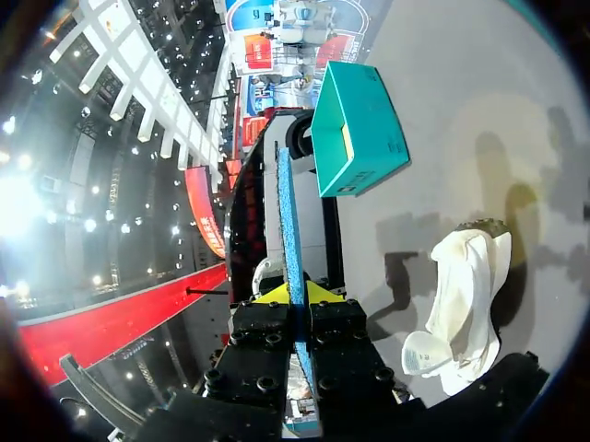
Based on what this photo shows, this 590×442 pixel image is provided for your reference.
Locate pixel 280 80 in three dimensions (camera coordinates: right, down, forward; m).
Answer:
(-0.592, -4.196, 5.218)

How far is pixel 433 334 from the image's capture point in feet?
0.571

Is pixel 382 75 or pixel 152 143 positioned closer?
pixel 382 75

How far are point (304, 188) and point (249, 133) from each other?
178.97 inches

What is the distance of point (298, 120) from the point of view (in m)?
2.850

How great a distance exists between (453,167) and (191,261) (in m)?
7.602

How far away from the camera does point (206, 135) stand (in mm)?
6509

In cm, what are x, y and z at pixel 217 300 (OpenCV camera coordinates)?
(-288.8, 312.0, 595.6)

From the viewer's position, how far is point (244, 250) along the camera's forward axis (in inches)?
105.80

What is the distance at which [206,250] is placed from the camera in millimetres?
6635

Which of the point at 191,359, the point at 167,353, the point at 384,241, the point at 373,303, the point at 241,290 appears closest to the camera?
the point at 384,241

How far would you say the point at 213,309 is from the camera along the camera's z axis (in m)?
5.849

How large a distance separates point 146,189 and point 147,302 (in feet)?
10.930

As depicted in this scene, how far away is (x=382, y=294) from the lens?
535 millimetres

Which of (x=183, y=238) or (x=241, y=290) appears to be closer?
(x=241, y=290)

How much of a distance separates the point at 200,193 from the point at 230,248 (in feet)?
15.081

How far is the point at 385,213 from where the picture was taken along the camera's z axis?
1.667ft
